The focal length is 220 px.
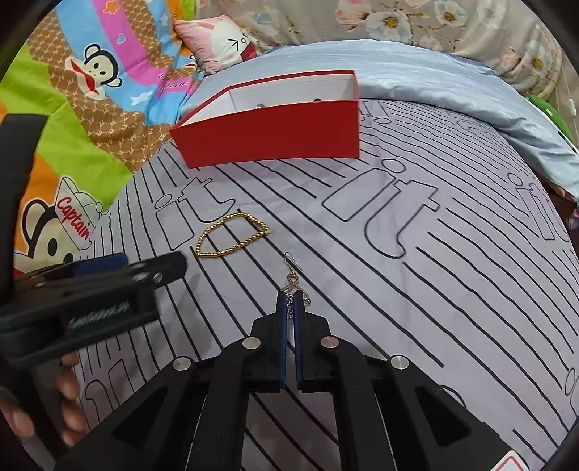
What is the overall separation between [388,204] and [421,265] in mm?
61

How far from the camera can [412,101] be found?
0.990 ft

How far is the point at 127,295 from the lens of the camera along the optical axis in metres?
0.08

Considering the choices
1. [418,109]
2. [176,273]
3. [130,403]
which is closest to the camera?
[130,403]

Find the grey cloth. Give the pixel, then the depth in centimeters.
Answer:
(434, 290), 12.5 centimeters

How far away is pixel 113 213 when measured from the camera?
10.16 inches

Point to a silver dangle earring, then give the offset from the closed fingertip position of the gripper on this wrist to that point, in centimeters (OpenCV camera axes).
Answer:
(294, 277), offset (0.1, -1.3, 2.4)

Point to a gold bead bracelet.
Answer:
(232, 249)

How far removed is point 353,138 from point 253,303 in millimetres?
178

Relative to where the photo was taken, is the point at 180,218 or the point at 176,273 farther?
the point at 180,218

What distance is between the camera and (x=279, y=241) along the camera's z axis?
173mm

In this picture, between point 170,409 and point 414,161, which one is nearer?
point 170,409

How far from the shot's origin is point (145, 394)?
0.05 meters

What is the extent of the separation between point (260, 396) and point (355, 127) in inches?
9.12

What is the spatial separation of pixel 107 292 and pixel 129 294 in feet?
0.04

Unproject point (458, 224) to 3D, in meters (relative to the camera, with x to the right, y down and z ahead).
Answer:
(0.139, -0.016, 0.148)

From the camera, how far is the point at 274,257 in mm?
166

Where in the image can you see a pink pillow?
(217, 44)

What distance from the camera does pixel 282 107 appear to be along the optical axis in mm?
187

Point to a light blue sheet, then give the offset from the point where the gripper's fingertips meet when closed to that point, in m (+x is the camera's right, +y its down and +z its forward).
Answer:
(416,73), offset (0.308, -0.455, 0.234)

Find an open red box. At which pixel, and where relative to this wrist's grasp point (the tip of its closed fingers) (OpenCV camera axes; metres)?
(271,134), offset (-0.021, -0.151, 0.086)

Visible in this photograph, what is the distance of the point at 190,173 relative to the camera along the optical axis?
26.7 cm

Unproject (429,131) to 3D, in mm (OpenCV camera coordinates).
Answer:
(190, -154, 236)
